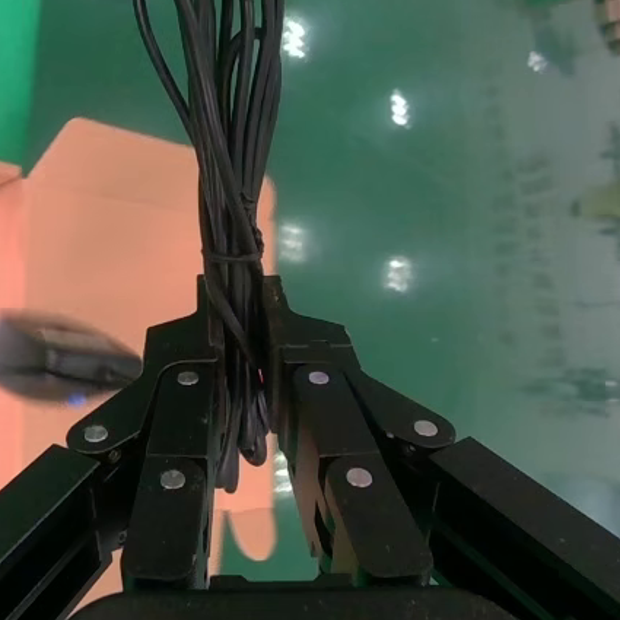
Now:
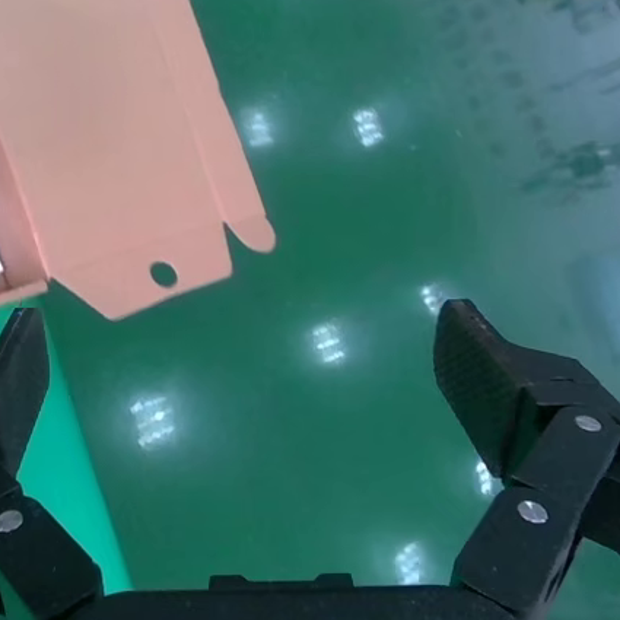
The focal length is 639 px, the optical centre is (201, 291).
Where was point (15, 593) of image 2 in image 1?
on the gripper
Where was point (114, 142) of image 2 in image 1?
hidden
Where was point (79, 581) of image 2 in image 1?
on the gripper
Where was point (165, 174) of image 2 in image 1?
hidden
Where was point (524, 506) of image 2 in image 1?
on the gripper
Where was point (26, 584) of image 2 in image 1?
on the gripper
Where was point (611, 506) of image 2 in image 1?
on the gripper
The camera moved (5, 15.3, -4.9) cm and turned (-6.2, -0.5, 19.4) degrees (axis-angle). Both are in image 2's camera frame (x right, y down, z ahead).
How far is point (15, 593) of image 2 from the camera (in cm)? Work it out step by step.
Same point in image 1: it moves with the camera, so can't triangulate
Estimated depth ≈ 7.3 cm
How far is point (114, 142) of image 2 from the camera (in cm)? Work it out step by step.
Same point in image 1: hidden, so can't triangulate
Estimated depth ≈ 48.4 cm
